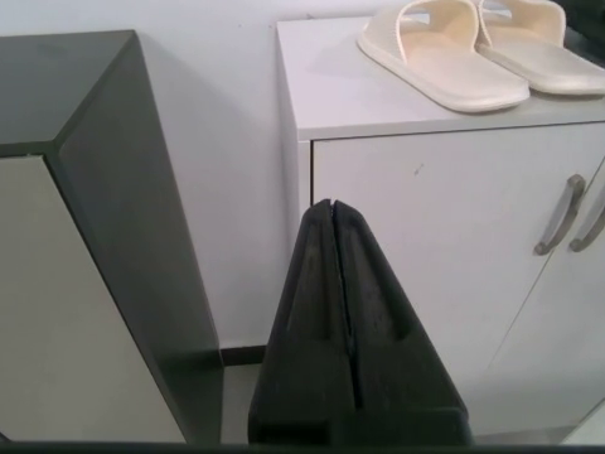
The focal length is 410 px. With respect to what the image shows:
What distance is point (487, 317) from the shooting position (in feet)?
1.677

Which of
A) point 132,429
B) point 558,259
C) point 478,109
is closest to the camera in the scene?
point 478,109

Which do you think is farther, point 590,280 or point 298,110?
point 590,280

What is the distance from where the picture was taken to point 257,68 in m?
0.587

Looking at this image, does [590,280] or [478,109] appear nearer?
[478,109]

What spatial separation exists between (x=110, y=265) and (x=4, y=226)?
0.318 feet

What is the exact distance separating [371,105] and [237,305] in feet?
2.121

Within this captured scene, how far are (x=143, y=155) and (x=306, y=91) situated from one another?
0.269 meters

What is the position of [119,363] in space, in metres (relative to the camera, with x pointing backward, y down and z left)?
(-0.506, 0.171, 0.228)

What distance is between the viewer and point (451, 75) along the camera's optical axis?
1.197 feet

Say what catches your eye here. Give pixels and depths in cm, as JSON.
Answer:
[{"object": "sideboard", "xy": [10, 101], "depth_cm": 38.1}]

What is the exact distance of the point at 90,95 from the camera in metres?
0.396

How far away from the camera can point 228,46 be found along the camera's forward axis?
56.4 centimetres

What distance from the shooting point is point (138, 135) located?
52.3cm

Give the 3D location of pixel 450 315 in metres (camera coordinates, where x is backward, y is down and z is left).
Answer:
(-0.500, 0.109, -0.181)

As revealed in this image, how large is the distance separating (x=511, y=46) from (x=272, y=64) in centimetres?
31.0

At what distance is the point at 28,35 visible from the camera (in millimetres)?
525

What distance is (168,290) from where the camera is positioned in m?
0.611
